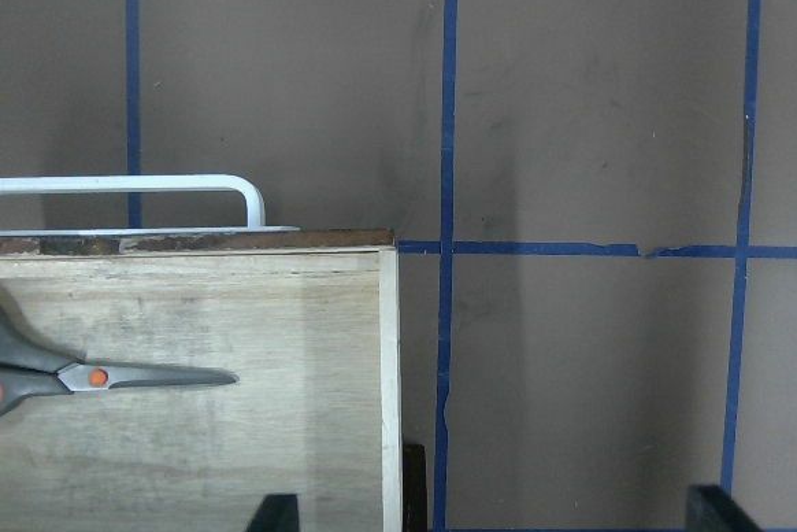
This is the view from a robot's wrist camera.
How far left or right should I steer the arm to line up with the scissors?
0.261 m left.
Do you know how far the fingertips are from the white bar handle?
About 0.337 m.
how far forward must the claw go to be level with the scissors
About 0.225 m.
